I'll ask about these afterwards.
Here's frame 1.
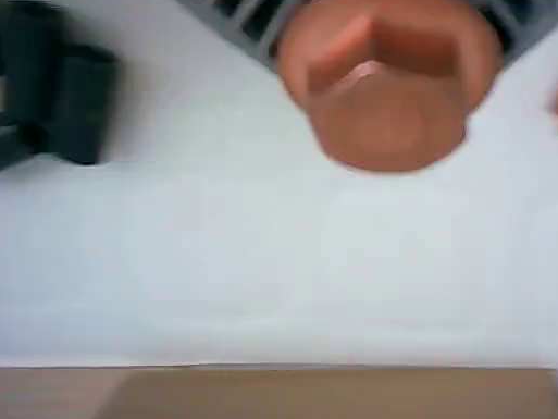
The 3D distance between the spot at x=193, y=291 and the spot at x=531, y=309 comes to 0.215 m.
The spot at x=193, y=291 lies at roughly 0.288 m from the camera.
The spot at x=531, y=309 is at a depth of 0.330 m.
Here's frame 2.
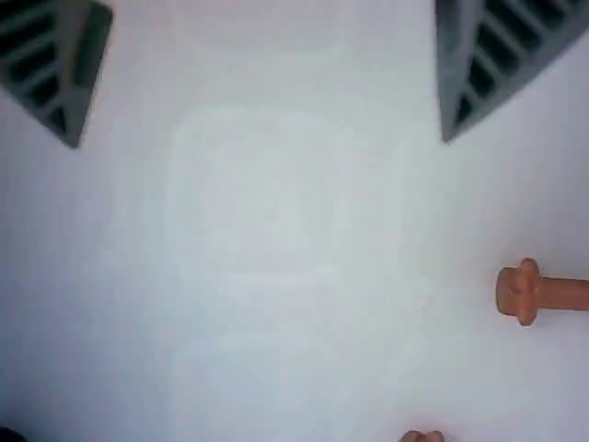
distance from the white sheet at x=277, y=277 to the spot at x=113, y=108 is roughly 0.156 m
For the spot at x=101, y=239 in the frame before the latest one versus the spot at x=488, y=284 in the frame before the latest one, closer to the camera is the spot at x=101, y=239 in the frame before the latest one.
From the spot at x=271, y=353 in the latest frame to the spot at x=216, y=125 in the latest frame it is 0.152 m.
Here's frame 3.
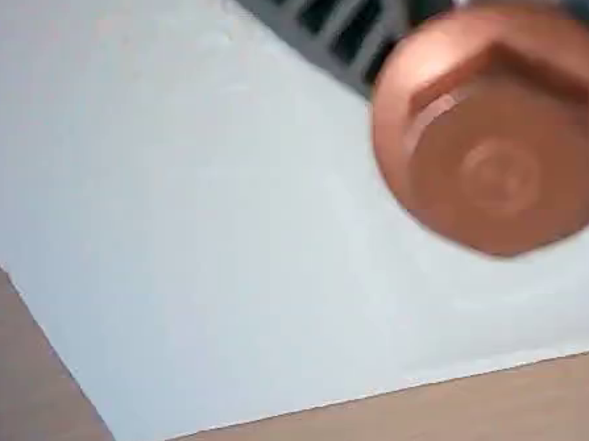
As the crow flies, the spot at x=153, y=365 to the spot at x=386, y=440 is 0.119 m.
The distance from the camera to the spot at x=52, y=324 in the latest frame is 0.289 m.
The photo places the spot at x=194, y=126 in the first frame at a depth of 0.303 m.
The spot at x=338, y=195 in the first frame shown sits 0.314 m from the camera.
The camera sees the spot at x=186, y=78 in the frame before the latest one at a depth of 0.283 m.
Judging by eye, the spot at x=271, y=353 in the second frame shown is 0.263 m from the camera.
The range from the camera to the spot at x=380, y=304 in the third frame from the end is 0.311 m.
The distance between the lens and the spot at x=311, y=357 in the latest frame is 0.286 m.
